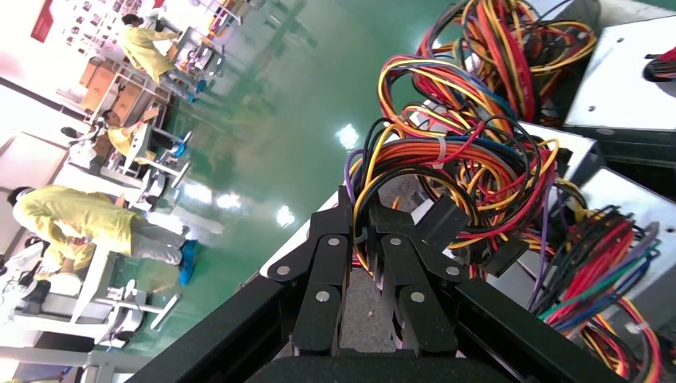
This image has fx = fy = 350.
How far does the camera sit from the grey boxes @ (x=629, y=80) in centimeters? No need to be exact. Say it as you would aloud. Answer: Twenty-three centimetres
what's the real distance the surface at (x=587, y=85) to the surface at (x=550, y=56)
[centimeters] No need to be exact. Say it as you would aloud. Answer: Six centimetres
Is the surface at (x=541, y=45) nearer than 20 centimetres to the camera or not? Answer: No
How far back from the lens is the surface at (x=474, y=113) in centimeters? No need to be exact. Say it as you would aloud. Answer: Twenty-nine centimetres
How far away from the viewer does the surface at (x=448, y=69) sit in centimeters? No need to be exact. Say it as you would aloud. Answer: Twenty-seven centimetres
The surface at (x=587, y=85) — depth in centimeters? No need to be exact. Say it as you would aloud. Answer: Twenty-six centimetres
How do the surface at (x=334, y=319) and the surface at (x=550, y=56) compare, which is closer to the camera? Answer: The surface at (x=334, y=319)
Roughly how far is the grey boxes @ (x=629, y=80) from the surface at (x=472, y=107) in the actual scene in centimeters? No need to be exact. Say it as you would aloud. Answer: Ten centimetres
